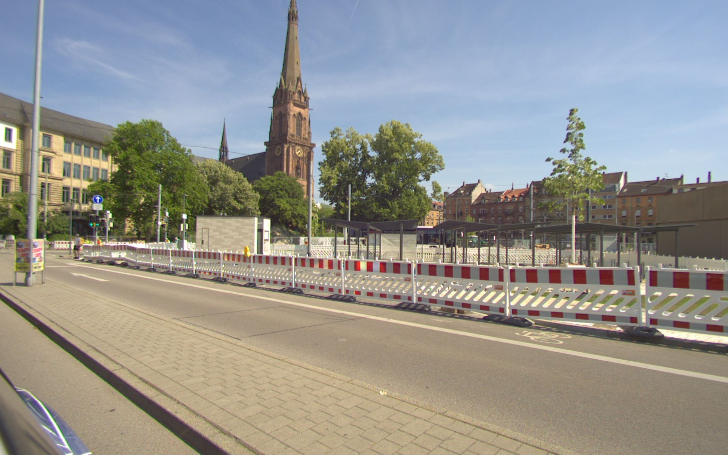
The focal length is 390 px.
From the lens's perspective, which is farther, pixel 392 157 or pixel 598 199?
pixel 392 157

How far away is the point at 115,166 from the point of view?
221 feet

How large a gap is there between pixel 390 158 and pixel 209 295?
53321mm

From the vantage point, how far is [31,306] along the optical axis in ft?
24.7

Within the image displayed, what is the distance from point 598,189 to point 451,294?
552 cm

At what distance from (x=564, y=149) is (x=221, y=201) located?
68688 millimetres

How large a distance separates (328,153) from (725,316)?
56920 millimetres

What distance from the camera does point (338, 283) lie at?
14.4 m

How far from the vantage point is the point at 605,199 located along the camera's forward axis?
11860 millimetres

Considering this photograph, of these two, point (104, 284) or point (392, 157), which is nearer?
point (104, 284)

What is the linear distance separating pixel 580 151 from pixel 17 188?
81282 mm

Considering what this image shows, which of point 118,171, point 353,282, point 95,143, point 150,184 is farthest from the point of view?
point 95,143

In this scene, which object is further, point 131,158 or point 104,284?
point 131,158

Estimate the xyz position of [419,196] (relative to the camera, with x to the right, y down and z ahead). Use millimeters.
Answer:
(8873, -4782, 62415)

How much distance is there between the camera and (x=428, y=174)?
61.9 m

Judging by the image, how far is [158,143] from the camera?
63.9 metres

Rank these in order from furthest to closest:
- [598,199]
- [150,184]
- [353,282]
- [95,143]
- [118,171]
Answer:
[95,143], [118,171], [150,184], [353,282], [598,199]

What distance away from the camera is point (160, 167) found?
6582 cm

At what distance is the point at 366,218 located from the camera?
233ft

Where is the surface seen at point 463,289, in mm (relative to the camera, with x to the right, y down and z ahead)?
(3302, 1978, 12913)

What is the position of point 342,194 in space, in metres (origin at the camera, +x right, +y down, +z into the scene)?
(-3.38, -5.02, 61.53)

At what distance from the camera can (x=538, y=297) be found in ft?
38.6

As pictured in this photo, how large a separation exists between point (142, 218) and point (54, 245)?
24.0m
